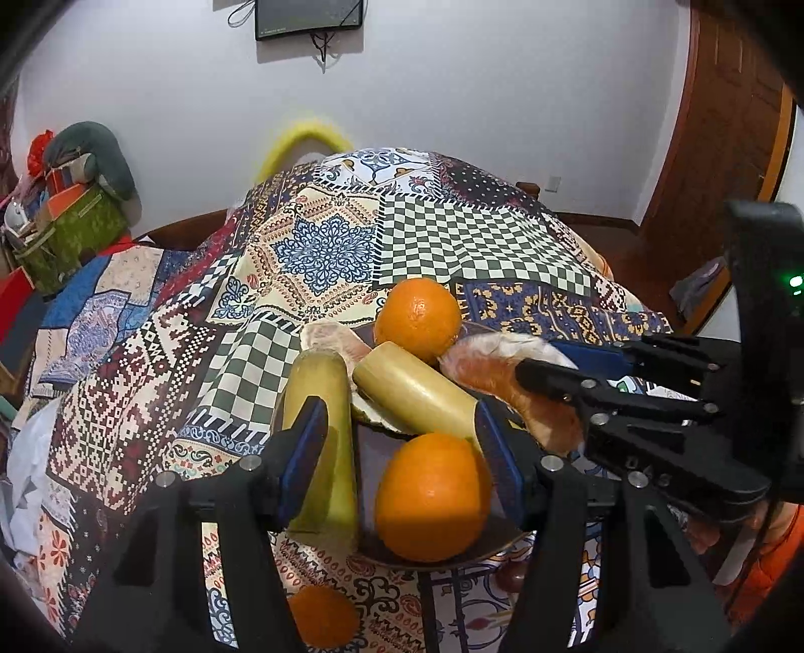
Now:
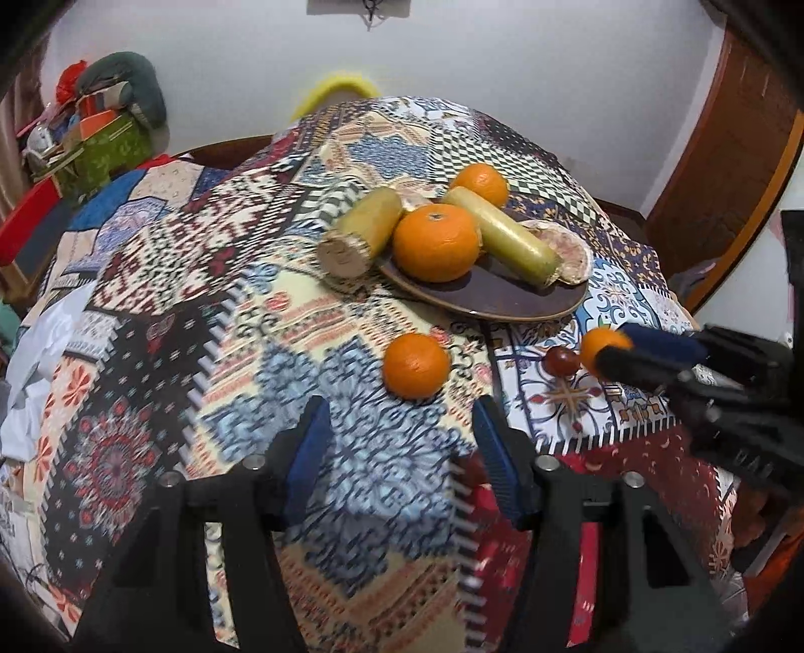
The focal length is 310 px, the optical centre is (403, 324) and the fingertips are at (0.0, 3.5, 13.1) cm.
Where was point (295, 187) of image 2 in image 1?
[206, 331]
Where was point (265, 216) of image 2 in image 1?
[169, 391]
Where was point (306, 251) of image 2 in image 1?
[200, 468]
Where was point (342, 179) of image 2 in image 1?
[255, 315]
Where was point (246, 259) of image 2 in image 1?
[153, 461]
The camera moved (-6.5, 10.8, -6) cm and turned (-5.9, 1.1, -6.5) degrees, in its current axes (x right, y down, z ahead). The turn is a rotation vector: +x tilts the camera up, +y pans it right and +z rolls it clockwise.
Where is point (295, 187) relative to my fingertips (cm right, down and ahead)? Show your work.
Match in image 1: (206, 331)
Lens distortion: too large to triangulate
Estimated depth ≈ 29.3 cm
Right of the camera ≈ -11.5 cm
Down from the camera ≈ -14.6 cm
From the fingertips = (right, down, depth) − fingertips = (-11.5, -14.6, 29.3) − (0.0, 3.5, 13.1) = (-11.5, -18.1, 16.2) cm
Is that point where the fingertips would close? no
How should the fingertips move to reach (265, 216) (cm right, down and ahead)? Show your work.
Match in image 1: (169, 391)
Lens distortion: too large to triangulate
Estimated depth ≈ 24.5 cm
Right of the camera ≈ -12.3 cm
Down from the camera ≈ -9.6 cm
From the fingertips = (right, down, depth) − fingertips = (-12.3, -9.6, 24.5) − (0.0, 3.5, 13.1) = (-12.3, -13.1, 11.4) cm
Is that point where the fingertips would close? no
